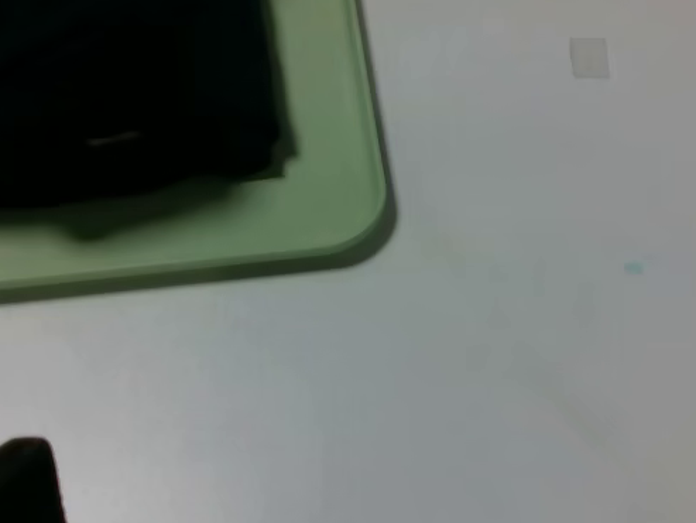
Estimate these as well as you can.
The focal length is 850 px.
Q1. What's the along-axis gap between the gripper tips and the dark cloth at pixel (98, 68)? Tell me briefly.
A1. Around 0.265 meters to go.

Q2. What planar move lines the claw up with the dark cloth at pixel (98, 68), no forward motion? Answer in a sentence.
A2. Move 0.121 meters left and 0.016 meters up to align with the dark cloth at pixel (98, 68).

